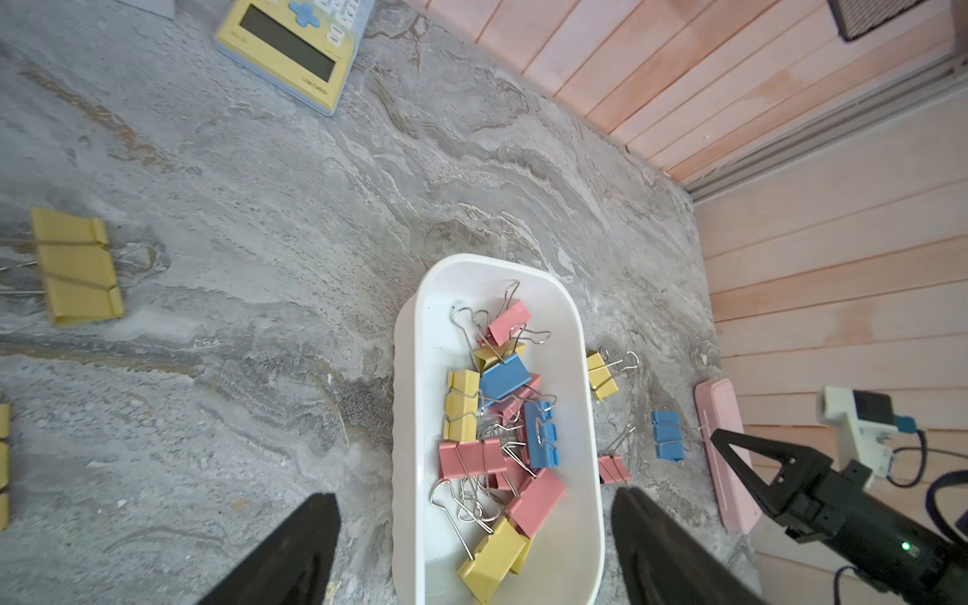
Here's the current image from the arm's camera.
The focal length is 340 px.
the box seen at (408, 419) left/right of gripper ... left
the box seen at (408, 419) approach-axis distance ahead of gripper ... 9.4 centimeters
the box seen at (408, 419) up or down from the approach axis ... down
